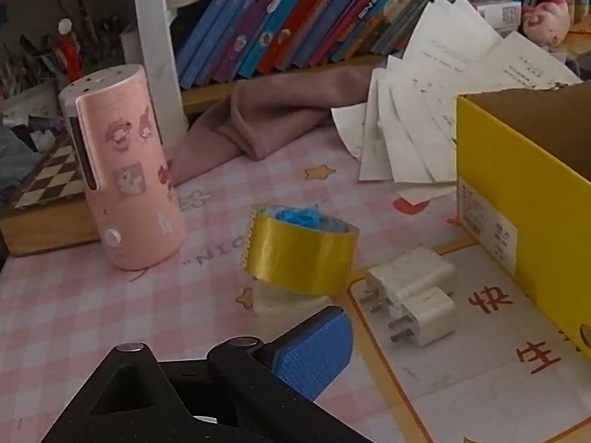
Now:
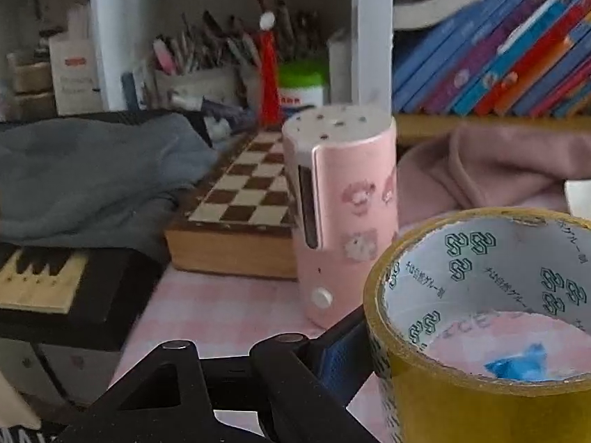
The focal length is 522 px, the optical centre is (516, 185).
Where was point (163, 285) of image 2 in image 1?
[5, 272]
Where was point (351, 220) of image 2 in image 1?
[116, 157]
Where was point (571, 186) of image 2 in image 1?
[337, 112]
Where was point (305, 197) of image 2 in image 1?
[79, 146]
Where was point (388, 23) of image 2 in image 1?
[162, 4]
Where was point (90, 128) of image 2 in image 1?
out of view
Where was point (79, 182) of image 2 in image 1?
out of view
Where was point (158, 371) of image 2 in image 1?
on the gripper
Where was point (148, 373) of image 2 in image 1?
on the gripper
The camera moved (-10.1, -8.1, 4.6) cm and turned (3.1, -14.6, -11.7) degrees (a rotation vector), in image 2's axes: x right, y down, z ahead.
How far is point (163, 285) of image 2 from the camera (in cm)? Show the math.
Match in image 1: (5, 272)
Lens distortion: too large to triangulate
Estimated depth ~ 39.8 cm
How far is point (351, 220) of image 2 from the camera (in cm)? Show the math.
Match in image 1: (116, 157)
Lens distortion: too large to triangulate
Estimated depth ~ 34.6 cm
